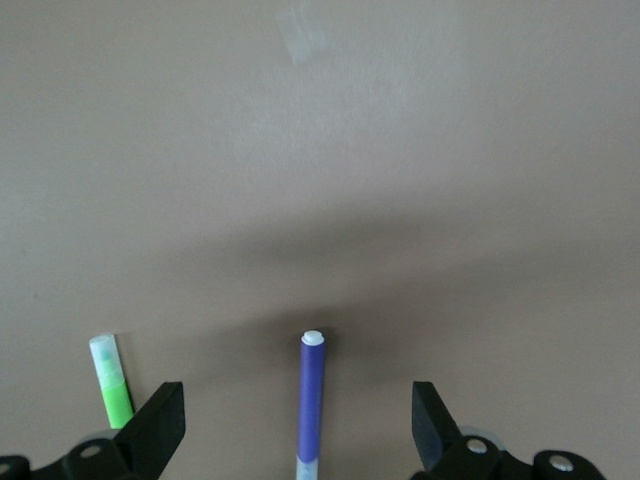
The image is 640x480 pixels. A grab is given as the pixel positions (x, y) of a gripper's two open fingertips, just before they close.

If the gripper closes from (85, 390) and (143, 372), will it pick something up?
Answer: Yes

